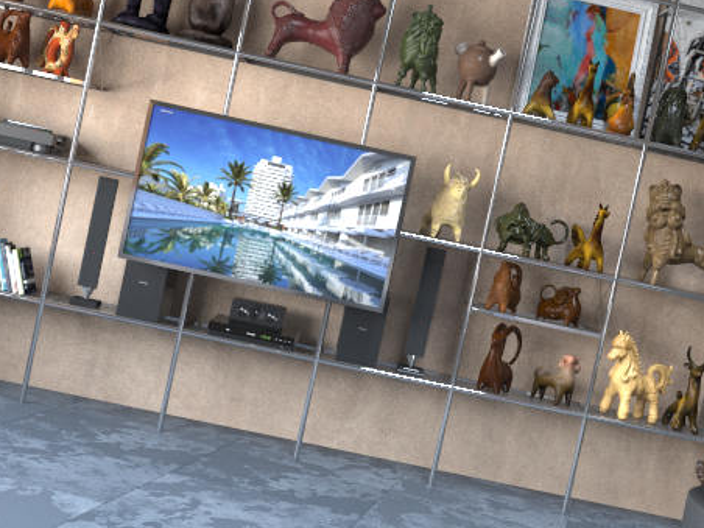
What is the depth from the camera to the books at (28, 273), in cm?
566.8
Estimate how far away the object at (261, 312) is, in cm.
575.2
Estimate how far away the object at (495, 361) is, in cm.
576.7
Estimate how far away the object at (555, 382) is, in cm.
577.9
